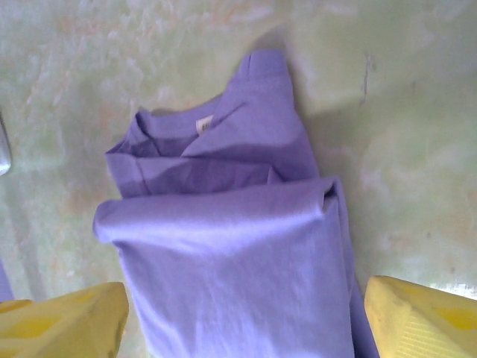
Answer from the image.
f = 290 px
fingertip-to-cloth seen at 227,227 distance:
85 millimeters
